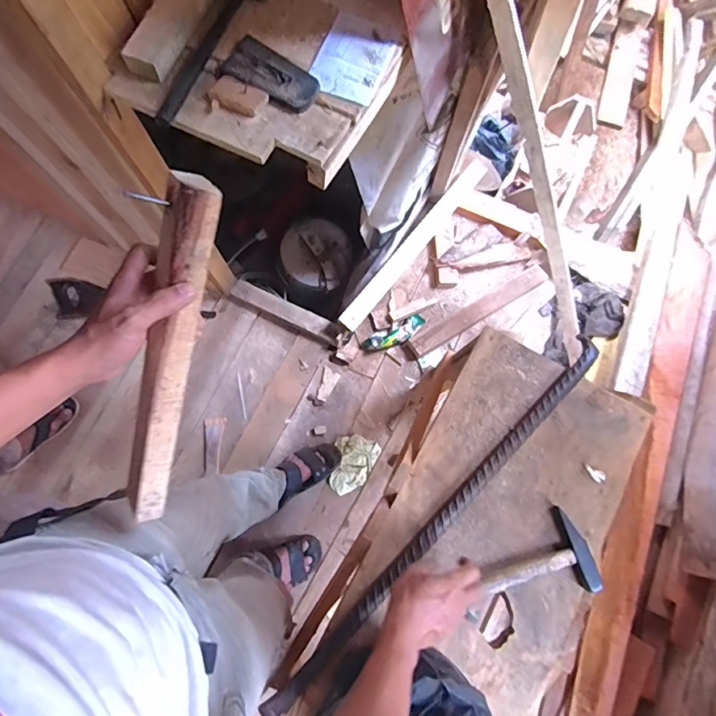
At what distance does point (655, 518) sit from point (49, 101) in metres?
1.539

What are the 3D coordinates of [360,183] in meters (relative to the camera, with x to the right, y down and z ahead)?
(0.005, -0.420, 1.154)

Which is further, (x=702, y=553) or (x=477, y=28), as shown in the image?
(x=702, y=553)

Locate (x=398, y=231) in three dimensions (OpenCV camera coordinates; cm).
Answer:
(12.1, -37.6, 142.1)

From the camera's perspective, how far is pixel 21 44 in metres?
0.643

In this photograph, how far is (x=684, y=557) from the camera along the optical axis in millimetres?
1138

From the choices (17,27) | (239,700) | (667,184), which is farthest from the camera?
(667,184)

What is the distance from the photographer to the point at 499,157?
166.6 centimetres

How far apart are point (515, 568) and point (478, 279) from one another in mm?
985

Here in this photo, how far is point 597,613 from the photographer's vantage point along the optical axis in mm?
1172

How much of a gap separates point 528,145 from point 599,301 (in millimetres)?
646

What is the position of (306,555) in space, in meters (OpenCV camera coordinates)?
(-0.134, 0.518, 1.252)

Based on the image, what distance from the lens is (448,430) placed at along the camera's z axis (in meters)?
0.737

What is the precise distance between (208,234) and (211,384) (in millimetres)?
1006

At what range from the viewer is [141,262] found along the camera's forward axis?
1.467ft

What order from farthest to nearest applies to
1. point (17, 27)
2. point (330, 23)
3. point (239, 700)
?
point (330, 23), point (17, 27), point (239, 700)

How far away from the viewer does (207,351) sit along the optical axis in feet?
4.678

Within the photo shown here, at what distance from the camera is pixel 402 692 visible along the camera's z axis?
18.40 inches

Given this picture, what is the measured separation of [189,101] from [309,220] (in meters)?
0.952

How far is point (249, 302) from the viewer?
4.737ft

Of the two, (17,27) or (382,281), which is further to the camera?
(382,281)

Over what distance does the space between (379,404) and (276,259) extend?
2.425 feet

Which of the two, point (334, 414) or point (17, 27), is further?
point (334, 414)
